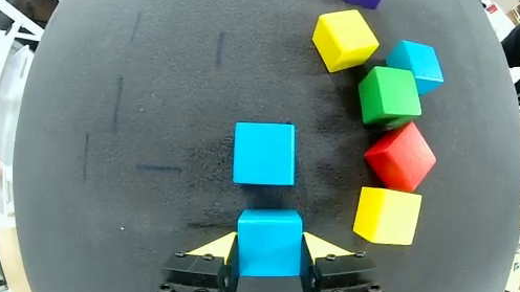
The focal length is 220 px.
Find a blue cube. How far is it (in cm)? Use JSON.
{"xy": [264, 147], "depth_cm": 10.9}
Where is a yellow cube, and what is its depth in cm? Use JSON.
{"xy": [388, 212], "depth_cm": 10.5}
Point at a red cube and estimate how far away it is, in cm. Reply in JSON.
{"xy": [402, 158], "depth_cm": 10.8}
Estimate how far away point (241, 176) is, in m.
0.107
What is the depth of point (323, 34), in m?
0.126
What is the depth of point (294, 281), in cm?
13.0
